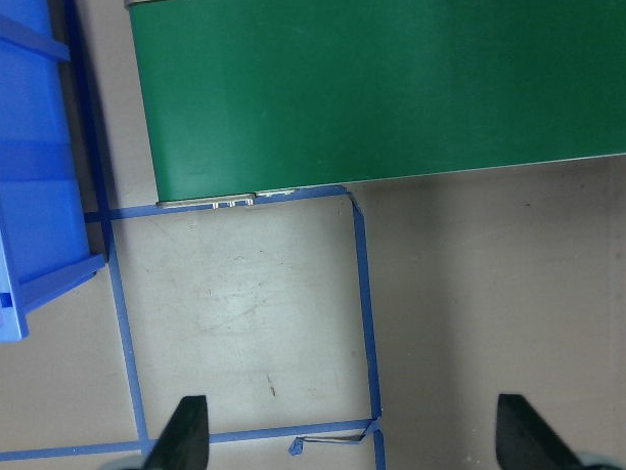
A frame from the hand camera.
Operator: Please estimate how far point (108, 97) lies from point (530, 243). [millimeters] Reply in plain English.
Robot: distance from point (108, 97) to point (530, 243) is roughly 417 mm
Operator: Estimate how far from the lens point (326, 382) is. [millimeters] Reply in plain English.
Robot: Point (326, 382) sits 476 mm from the camera.
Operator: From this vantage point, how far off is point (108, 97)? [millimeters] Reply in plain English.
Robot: The z-distance from the camera to point (108, 97) is 436 mm.
